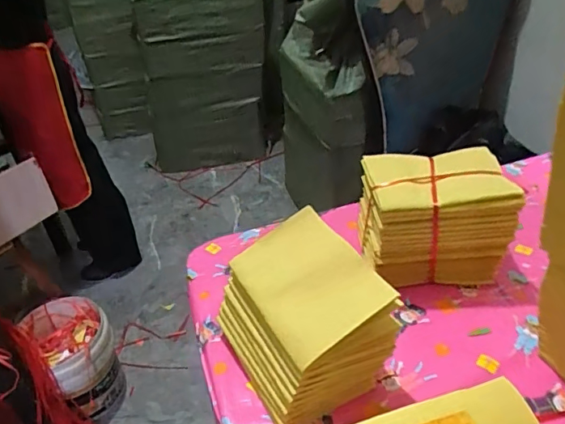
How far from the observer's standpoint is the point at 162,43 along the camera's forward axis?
213.1 centimetres

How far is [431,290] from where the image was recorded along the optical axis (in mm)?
632

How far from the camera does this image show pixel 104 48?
258.9 centimetres

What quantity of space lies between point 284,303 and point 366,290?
0.273 feet

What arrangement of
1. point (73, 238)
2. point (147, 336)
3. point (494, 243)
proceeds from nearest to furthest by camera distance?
point (494, 243) < point (147, 336) < point (73, 238)

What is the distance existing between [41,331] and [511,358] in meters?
1.209

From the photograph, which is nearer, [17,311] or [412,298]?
[412,298]

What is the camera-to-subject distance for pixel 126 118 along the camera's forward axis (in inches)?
97.89

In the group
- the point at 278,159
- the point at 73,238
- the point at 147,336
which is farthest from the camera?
the point at 278,159

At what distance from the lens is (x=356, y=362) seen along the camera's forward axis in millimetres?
475

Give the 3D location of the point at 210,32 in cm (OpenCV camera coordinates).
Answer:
(-29.7, -73.1, 198.2)

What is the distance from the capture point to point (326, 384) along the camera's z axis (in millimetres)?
473

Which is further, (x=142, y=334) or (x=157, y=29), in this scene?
(x=157, y=29)

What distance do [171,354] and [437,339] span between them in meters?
1.086

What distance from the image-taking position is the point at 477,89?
4.287 feet

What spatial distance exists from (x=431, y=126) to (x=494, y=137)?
0.543 feet

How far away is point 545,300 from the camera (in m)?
0.512

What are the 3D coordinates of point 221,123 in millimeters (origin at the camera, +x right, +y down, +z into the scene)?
(-273, -394, 2152)

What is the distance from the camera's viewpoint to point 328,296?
47.7cm

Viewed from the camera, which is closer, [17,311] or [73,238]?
[17,311]

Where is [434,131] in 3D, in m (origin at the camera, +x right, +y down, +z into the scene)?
(0.404, -0.214, 1.316)

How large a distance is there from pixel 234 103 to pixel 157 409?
1.284 meters

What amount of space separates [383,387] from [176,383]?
1008 mm
